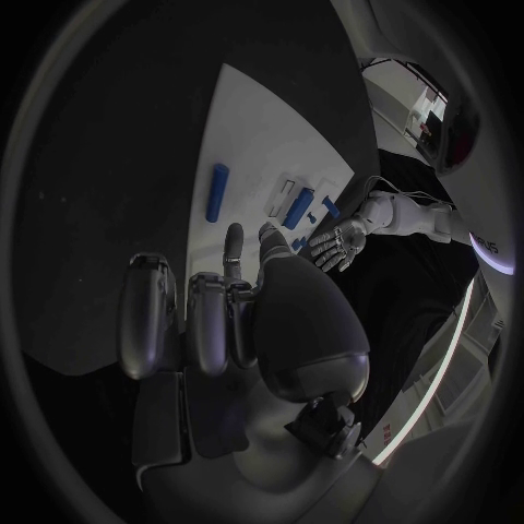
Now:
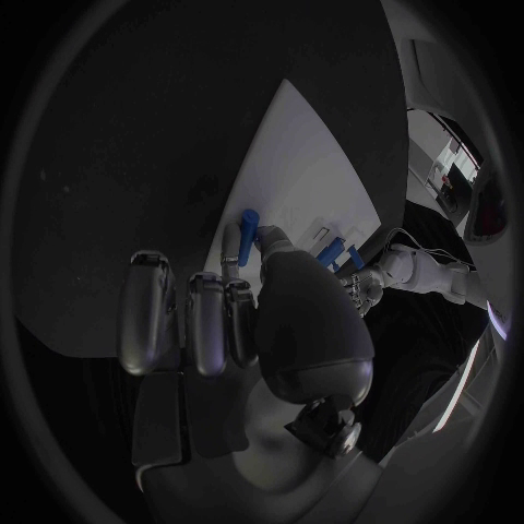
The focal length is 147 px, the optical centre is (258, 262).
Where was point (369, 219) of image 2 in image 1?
[337, 167]
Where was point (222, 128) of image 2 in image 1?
[182, 119]
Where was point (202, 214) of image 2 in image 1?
[178, 194]
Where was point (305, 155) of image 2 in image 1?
[257, 122]
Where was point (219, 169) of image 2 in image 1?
[186, 152]
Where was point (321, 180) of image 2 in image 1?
[278, 140]
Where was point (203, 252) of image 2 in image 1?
[185, 228]
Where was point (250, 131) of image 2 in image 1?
[205, 115]
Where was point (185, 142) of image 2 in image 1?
[154, 138]
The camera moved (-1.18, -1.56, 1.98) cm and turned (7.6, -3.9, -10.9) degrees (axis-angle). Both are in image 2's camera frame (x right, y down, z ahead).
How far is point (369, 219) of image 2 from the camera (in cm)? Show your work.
In image 1: (337, 167)
Lens distortion: too large to triangulate
Estimated depth ~ 24.0 cm
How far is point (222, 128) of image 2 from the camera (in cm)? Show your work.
In image 1: (182, 119)
Lens distortion: too large to triangulate
Estimated depth ~ 7.1 cm
